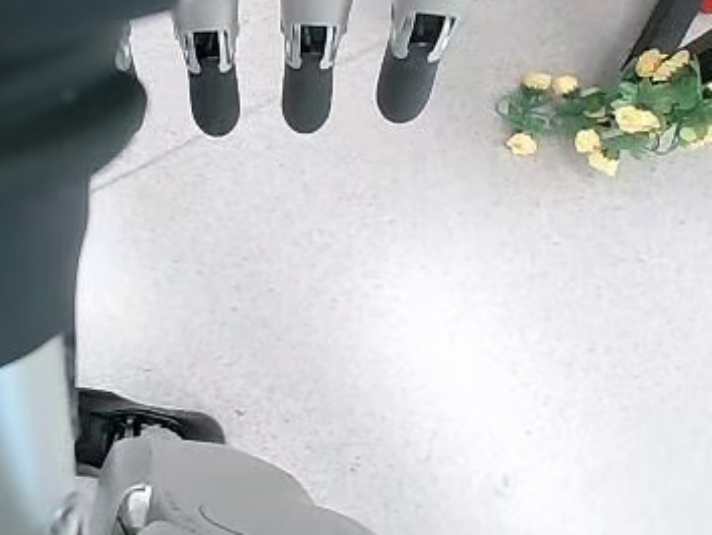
[request] Camera-to-spot at pixel [634, 105] range? Tell me briefly.
[reply] Close to 62.2 cm.
[request] Could you estimate how far the spot at pixel [305, 51] is from the camera? Tell me briefly.
[reply] Estimated at 17.3 cm.
[request] distance from camera to the spot at pixel [83, 368]? Answer in a sentence.
[reply] The camera is 52.0 cm from the spot at pixel [83, 368].
